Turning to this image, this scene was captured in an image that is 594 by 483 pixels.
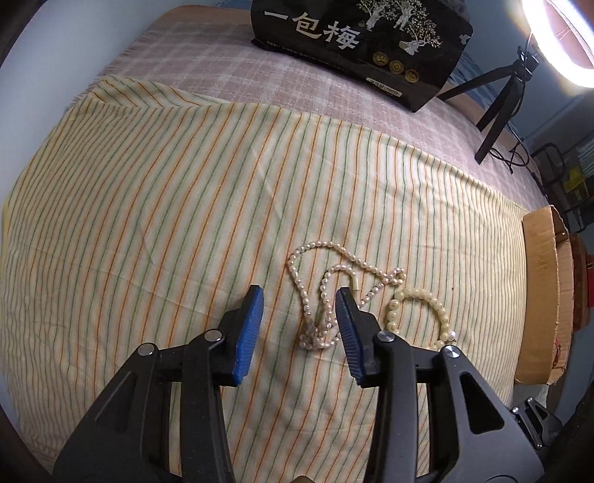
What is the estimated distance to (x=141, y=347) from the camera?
0.061 meters

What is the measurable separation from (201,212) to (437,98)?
1.241 feet

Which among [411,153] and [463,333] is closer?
[463,333]

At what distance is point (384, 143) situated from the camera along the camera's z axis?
0.189m

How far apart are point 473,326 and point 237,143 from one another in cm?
26.4

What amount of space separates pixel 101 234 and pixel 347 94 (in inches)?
10.01

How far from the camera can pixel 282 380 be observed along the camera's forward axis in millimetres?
118

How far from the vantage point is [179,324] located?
0.374 ft

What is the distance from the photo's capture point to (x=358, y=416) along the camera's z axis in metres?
0.119

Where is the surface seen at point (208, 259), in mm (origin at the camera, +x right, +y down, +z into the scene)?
(-53, 15, 129)

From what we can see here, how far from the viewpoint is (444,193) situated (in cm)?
19.2

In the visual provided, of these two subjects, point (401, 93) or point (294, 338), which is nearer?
point (294, 338)

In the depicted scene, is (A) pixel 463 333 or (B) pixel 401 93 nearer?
(A) pixel 463 333

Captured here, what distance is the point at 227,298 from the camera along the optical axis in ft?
0.411

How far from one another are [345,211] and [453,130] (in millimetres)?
246

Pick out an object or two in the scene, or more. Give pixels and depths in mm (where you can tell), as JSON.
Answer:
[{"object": "black printed bag", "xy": [353, 48], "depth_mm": 182}, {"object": "striped cloth", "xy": [149, 223], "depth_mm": 125}, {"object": "tripod", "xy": [498, 100]}, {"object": "cream bead bracelet", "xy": [392, 316]}, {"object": "tangled pearl necklace", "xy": [327, 245]}, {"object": "box", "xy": [538, 279]}]

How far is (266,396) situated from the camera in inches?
4.43

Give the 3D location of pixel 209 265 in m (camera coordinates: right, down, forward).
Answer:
(-0.052, 0.018, 0.128)
